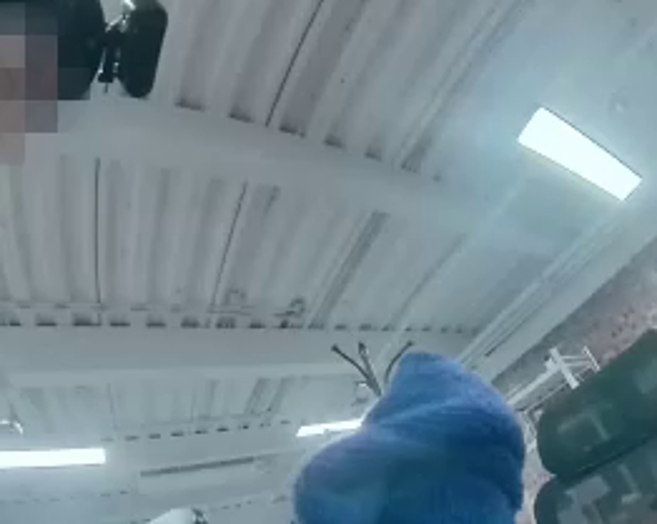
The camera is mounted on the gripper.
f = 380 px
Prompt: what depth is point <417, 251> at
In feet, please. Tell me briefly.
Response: 9.4 feet or so.

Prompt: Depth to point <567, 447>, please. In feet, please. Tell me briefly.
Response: Estimated at 1.8 feet.

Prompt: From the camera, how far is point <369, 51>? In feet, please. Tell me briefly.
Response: Maybe 5.8 feet.

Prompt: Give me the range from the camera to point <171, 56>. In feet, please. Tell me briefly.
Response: It's roughly 5.2 feet from the lens.

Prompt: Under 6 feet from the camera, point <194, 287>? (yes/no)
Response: no

